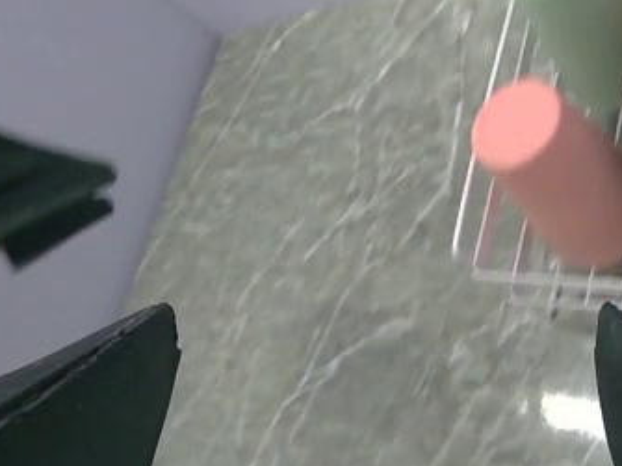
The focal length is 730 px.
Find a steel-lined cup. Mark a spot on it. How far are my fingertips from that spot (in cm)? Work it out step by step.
Where the fingertips would meet: pixel (381, 322), depth ≈ 14.9 cm
Steel-lined cup: pixel (576, 188), depth ≈ 43.7 cm
Ahead = object depth - fingertip depth = 43.7 - 14.9 = 28.8 cm
Right of the fingertips ≈ 10.6 cm
Down from the fingertips ≈ -4.4 cm
Total distance = √(ahead² + right² + down²) = √(28.8² + 10.6² + (-4.4)²) = 31.0 cm
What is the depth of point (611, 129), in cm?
58.9
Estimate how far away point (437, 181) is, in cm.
69.3
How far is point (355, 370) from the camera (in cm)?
66.3
